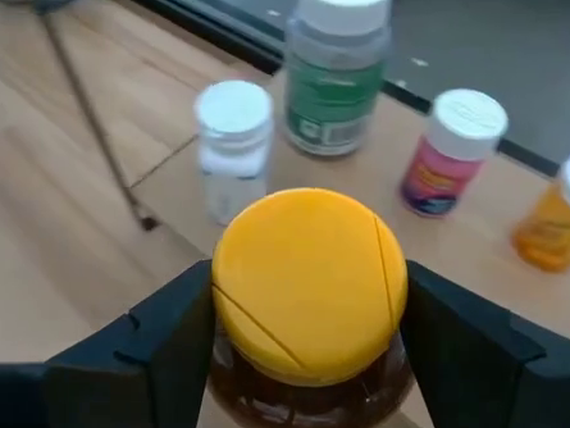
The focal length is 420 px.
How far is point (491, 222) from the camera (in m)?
0.27
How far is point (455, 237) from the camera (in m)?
0.27
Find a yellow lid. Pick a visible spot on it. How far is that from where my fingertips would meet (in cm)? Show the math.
Where the fingertips would meet: at (311, 275), depth ≈ 10.9 cm
Yellow lid: at (309, 273), depth ≈ 9.6 cm
Forward = object depth - fingertip depth = 9.6 - 10.9 = -1.3 cm
Right of the fingertips ≈ -0.2 cm
Down from the fingertips ≈ -0.3 cm
Straight-line distance = √(forward² + right² + down²) = √((-1.3)² + (-0.2)² + (-0.3)²) = 1.3 cm
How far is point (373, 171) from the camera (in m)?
0.30
